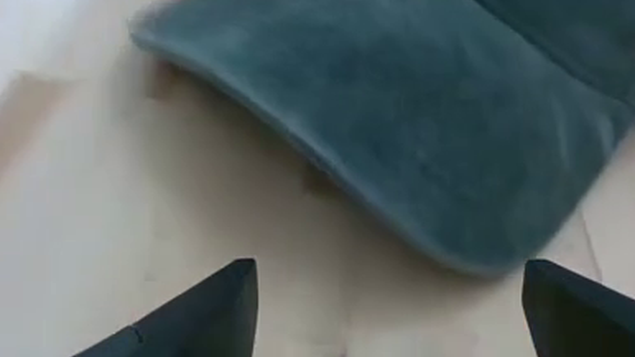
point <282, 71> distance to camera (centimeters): 12.5
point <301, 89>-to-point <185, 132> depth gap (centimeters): 3.5
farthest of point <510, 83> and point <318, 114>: point <510, 83>
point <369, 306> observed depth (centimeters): 13.3
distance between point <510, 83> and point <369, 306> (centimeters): 7.3
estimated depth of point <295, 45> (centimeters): 13.0
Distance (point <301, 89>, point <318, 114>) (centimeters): 0.7
